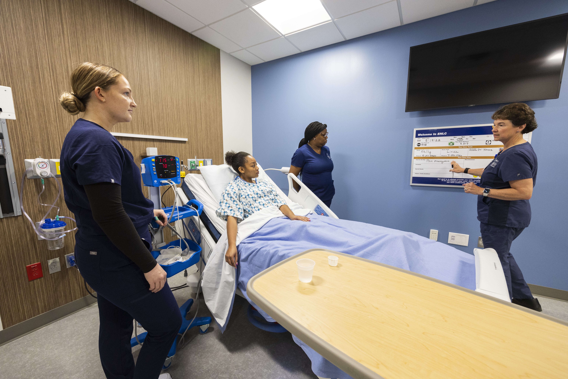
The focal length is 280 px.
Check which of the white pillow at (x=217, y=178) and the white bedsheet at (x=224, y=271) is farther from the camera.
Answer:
The white pillow
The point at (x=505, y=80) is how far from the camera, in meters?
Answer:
About 2.387 m
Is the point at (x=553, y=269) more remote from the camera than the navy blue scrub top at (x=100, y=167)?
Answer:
Yes
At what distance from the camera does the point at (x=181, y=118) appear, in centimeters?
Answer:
About 296.2 cm
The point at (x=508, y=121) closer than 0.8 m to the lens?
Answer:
No
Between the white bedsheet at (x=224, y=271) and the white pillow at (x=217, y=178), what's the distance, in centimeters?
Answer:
About 84.5 cm
